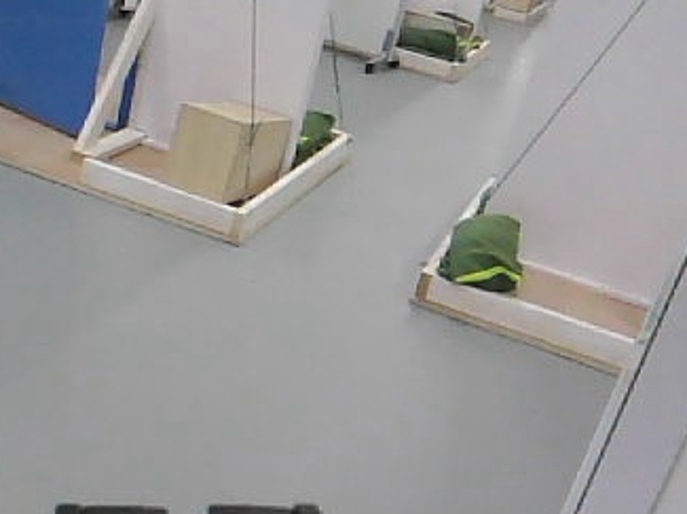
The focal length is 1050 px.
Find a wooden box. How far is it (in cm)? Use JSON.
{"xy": [231, 151], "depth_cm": 295.9}
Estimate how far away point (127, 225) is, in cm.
295.5
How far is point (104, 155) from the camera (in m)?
3.304
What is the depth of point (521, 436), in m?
2.312
